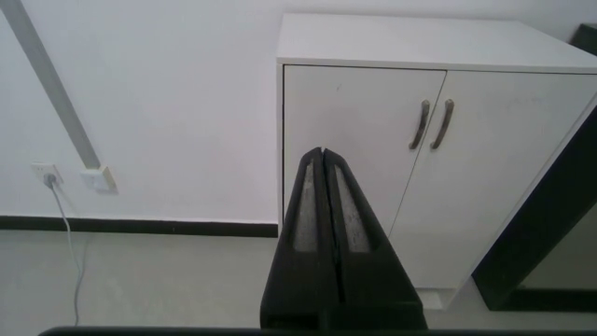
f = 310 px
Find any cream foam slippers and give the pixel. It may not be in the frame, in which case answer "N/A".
N/A
Find any cabinet handles and give the pixel. It may not be in the frame, in which case answer "N/A".
column 444, row 125
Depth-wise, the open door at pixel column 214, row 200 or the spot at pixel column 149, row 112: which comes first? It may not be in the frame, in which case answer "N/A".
N/A
